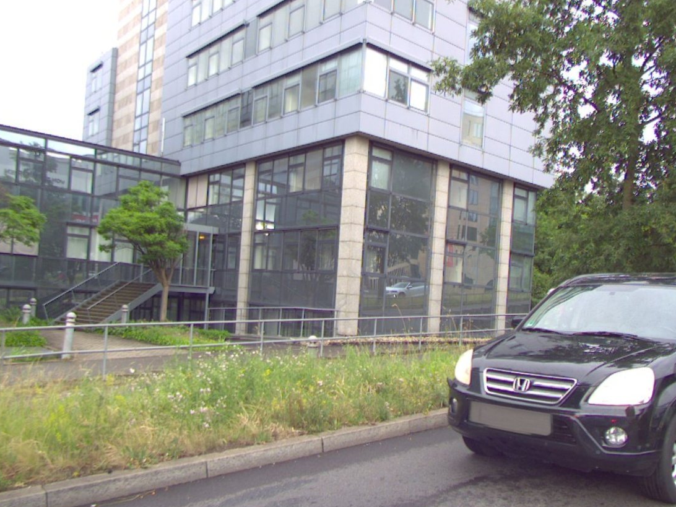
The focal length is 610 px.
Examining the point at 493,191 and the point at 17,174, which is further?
the point at 17,174

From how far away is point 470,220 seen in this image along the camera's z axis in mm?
29070

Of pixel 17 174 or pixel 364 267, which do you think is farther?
pixel 17 174

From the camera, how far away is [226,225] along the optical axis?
31.8 meters

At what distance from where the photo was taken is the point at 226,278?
3148 cm

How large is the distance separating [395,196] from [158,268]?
35.9 feet

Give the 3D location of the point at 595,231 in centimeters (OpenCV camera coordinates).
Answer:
(521, -41, 1275)

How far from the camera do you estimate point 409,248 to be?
26428mm

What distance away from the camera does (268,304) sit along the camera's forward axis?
2813cm

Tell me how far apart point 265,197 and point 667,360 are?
25.6 meters

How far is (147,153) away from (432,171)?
646 inches

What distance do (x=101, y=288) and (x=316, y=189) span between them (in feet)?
45.4

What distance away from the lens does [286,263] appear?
30832 millimetres

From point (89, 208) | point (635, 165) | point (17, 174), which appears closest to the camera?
point (635, 165)

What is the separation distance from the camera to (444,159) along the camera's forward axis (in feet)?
90.7

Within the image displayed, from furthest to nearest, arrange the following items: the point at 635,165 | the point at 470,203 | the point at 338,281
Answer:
the point at 470,203 → the point at 338,281 → the point at 635,165

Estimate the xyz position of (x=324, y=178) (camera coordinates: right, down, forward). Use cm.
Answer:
(-59, -301, 2597)

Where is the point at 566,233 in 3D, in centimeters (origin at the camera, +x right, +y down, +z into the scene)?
(485, -41, 1336)

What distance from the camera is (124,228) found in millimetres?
24598

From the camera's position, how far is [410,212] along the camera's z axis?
2647 cm

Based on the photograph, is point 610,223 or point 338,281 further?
point 338,281

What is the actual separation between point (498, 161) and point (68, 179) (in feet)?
70.3

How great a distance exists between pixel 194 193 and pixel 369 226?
45.3 feet
